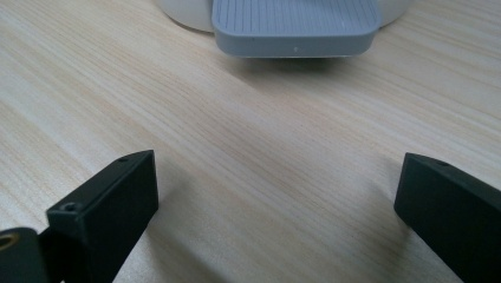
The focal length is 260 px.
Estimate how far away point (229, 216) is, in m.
0.10
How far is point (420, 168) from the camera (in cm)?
7.3
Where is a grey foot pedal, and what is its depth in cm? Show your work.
Location: (265, 28)
Endpoints: (214, 28), (377, 28)
Size in pixels = 377 - 214 = 163 px
Real size ≈ 6.2 cm
Distance from the camera = focal length * real size / size in pixels = 260 * 6.2 / 163 = 9.9 cm
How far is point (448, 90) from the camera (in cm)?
12.4
